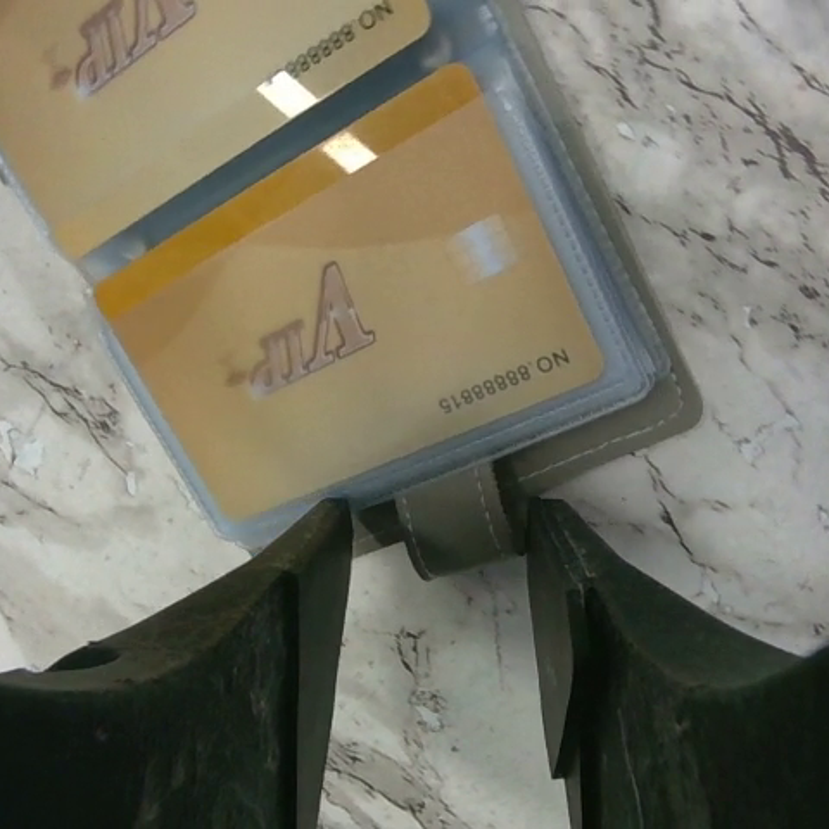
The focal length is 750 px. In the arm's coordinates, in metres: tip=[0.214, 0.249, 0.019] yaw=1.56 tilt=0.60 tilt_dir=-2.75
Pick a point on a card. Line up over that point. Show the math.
Card: pixel (349, 320)
Where the gripper would land: (441, 511)
Offset right in the picture ≈ -0.010 m
Offset up in the picture ≈ 0.041 m
Picture right, in the arm's axes = (cos(yaw), sin(yaw)) = (cos(1.56), sin(1.56)) = (0.011, 1.000)
Picture up, in the arm's axes = (-sin(yaw), cos(yaw)) = (-1.000, 0.011)
Move = offset right × picture right + offset up × picture up = -0.010 × (0.011, 1.000) + 0.041 × (-1.000, 0.011) = (-0.041, -0.010) m
New position = tip + move = (0.214, 0.249) + (-0.041, -0.010) = (0.173, 0.239) m
Length of the move = √((-0.041)² + (-0.010)²) = 0.042 m
Lined up to begin with (within 0.02 m)? 0.042 ≥ 0.02, so no
